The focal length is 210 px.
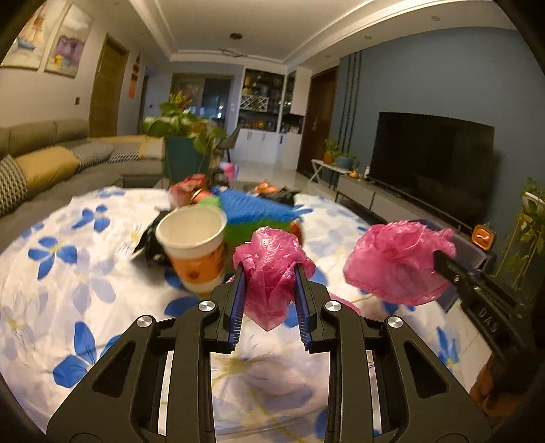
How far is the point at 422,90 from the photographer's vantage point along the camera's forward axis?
4.622 ft

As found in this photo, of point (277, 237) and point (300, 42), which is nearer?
point (277, 237)

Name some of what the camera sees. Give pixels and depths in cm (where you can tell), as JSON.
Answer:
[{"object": "paper cup", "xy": [193, 245], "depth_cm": 17.1}, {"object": "pink bag", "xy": [272, 266], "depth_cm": 10.4}, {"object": "floral cloth", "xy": [68, 290]}]

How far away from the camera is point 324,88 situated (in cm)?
342.2

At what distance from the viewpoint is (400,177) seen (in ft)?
5.82

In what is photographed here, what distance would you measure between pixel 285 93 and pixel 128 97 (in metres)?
3.51

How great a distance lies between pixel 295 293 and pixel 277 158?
502.9cm

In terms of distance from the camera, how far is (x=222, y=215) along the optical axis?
20.8cm

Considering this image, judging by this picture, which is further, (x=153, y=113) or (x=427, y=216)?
(x=153, y=113)

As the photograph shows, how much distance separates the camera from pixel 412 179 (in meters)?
1.62

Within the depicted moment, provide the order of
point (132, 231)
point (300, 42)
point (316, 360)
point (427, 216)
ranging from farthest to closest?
point (300, 42) → point (427, 216) → point (132, 231) → point (316, 360)

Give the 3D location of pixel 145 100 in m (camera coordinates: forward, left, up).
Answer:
(3.716, 3.003, 2.810)

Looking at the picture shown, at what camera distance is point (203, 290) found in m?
0.21

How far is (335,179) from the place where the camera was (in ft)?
9.97

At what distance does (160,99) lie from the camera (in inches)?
151.62

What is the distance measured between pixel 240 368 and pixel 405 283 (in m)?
0.16

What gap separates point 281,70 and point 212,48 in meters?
1.78

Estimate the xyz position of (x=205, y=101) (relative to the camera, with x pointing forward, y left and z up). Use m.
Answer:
(4.264, 1.575, 2.809)
